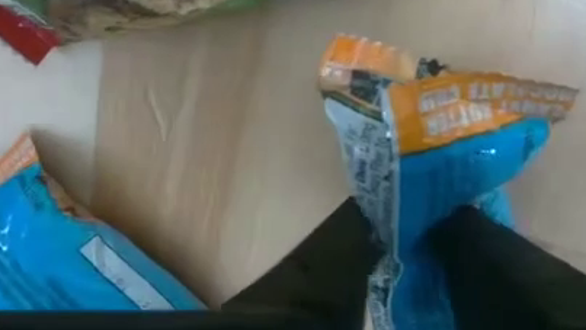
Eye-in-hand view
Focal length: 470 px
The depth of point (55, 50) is 11.3 cm.
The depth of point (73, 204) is 12.1 cm.
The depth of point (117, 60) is 11.1 cm.
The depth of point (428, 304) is 9.2 cm.
